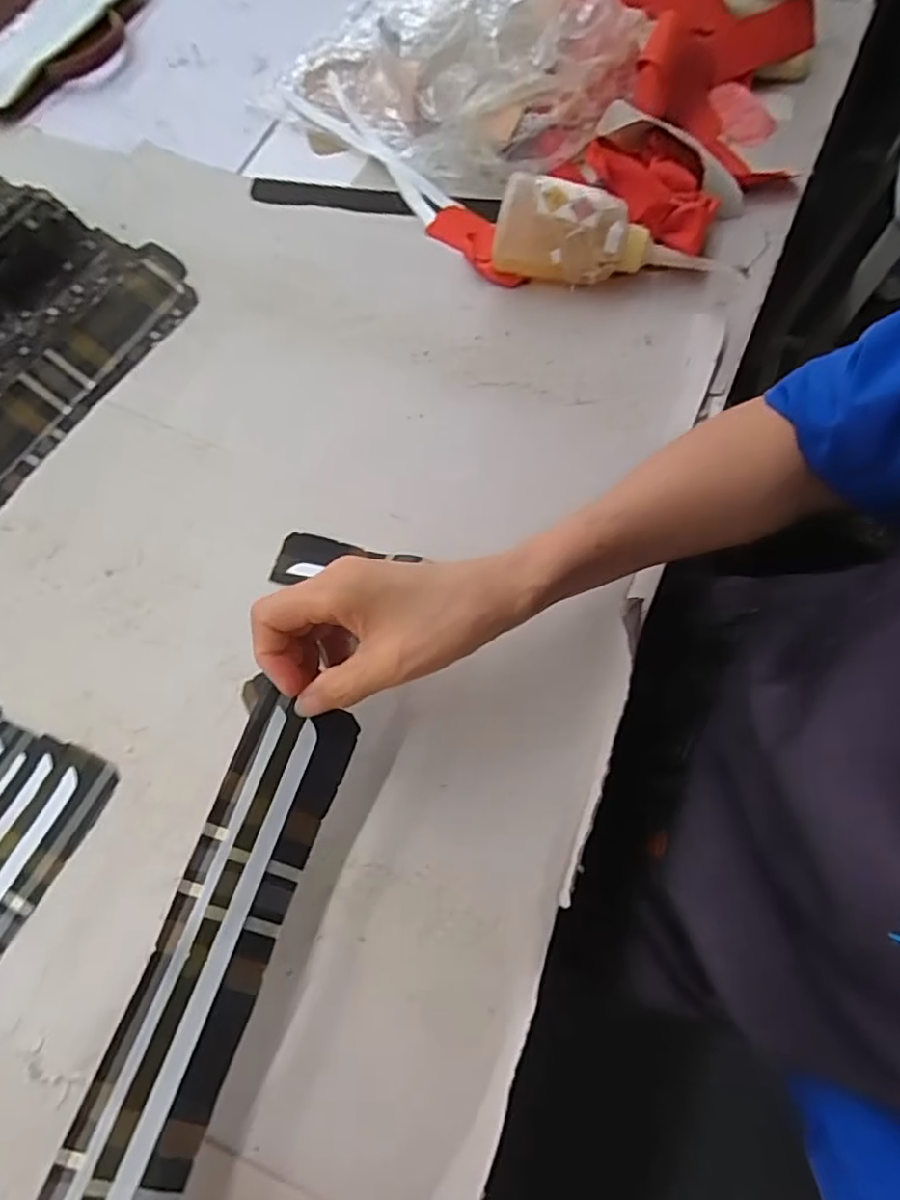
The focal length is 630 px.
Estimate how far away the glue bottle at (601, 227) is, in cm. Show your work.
Opposite edges: (495, 224), (740, 274)
Real span ≈ 18.9 cm
Span in the image = √((740 − 495)² + (274 − 224)²) = 250 px
Depth = focal length × real span ÷ span in the image = 630 × 18.9 ÷ 250 = 47.6 cm
